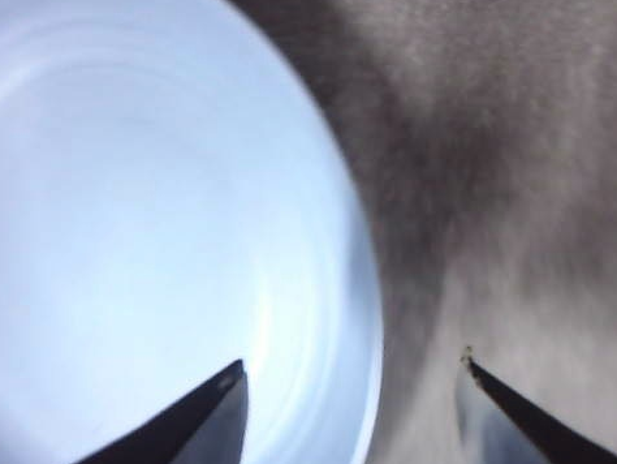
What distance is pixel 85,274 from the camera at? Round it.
19 centimetres
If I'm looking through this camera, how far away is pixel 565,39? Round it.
14 centimetres
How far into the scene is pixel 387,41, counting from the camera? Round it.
16 centimetres
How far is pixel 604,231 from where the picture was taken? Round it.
14 centimetres
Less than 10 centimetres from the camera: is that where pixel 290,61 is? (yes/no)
No
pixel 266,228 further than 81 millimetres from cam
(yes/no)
Yes
